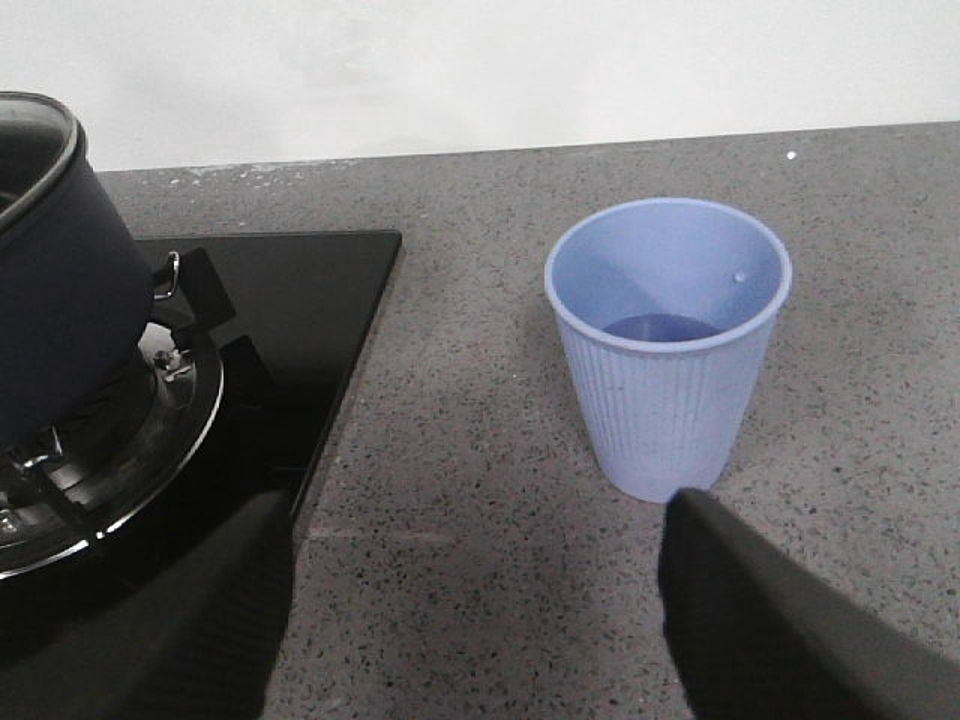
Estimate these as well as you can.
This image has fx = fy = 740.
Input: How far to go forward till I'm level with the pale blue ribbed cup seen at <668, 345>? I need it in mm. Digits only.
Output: 117
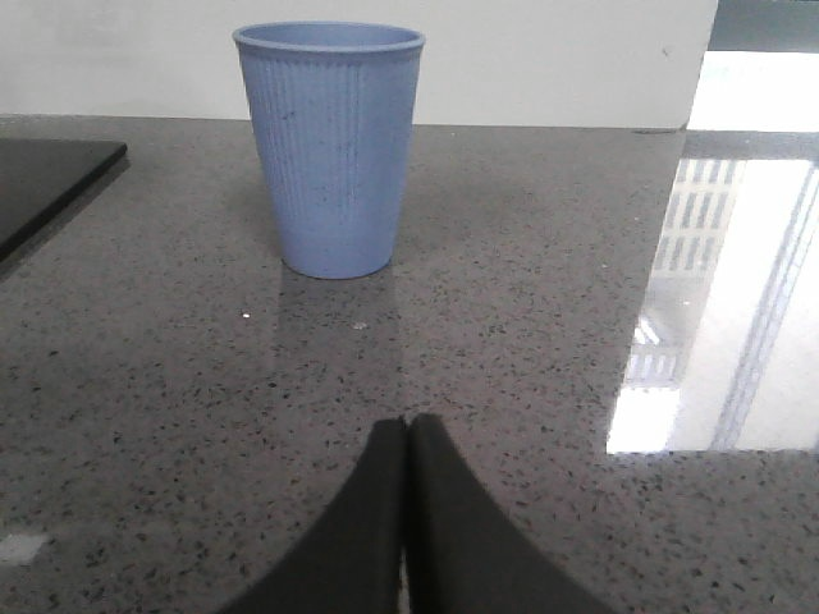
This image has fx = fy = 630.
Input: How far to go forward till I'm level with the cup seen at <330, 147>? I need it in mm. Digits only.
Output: 169
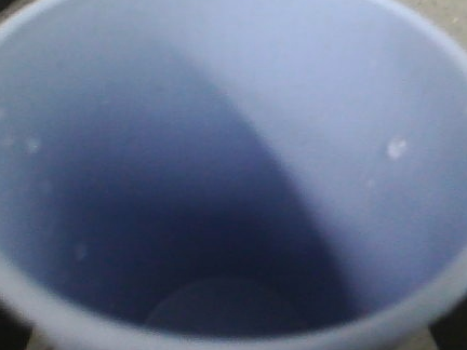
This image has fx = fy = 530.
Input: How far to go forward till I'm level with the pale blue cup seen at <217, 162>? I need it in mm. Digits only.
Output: 24
